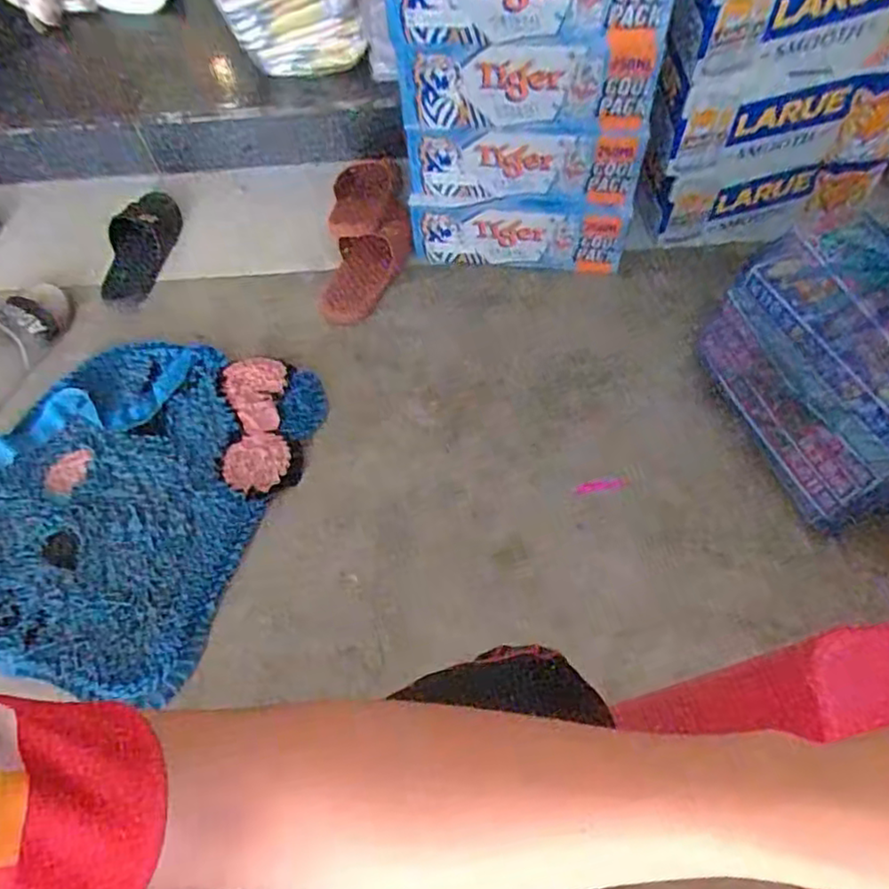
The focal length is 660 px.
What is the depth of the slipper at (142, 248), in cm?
121.0
